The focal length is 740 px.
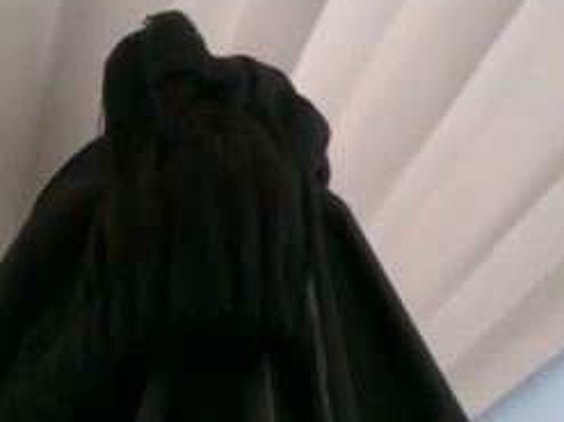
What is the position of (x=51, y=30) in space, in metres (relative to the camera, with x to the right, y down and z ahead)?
(-0.264, -0.205, 0.837)

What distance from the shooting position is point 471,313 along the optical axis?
1.17 metres

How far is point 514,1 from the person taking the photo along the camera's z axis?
75.0cm

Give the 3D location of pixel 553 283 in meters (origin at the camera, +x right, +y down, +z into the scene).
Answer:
(0.395, 0.108, 1.125)

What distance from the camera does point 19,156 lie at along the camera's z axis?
3.207ft

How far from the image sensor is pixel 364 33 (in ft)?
2.55

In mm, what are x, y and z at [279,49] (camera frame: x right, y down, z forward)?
(-4, -171, 803)

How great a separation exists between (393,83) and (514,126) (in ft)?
0.51

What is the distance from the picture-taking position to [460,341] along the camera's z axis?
123.7cm

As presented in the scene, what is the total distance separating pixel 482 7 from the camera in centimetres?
76.0

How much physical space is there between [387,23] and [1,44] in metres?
0.42

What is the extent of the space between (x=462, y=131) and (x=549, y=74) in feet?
0.36

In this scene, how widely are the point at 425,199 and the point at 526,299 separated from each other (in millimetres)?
302

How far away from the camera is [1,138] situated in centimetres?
92.9

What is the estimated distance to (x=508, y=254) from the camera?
1059 mm

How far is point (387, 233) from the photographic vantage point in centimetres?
102.7

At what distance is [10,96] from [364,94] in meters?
0.42

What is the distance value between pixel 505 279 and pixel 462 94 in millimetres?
370
